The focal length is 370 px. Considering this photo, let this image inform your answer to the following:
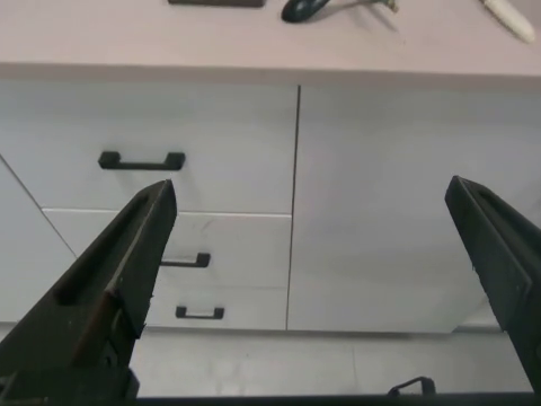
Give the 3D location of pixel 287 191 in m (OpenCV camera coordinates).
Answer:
(0.022, -0.015, 0.485)

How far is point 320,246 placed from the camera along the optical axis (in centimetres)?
58.3

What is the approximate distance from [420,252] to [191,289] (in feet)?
1.385

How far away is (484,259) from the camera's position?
0.333 feet

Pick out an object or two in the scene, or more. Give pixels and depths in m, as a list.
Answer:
- drawers (209, 147): 0.430 m

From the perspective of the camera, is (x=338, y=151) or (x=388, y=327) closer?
(x=338, y=151)

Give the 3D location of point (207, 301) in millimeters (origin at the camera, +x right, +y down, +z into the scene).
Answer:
(-128, 200, 746)

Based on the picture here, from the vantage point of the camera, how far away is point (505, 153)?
16.72 inches

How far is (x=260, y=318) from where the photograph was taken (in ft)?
2.653

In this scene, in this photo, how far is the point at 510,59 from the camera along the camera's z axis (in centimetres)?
34.7

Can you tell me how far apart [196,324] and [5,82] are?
61.2 cm

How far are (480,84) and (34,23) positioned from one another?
444 mm

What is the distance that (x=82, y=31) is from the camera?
0.366 meters

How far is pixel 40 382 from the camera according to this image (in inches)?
2.45

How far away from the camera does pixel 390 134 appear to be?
1.336ft

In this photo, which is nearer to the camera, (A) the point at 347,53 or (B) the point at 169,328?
(A) the point at 347,53

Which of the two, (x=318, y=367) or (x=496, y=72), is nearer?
(x=496, y=72)

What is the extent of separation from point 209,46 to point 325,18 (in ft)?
0.443
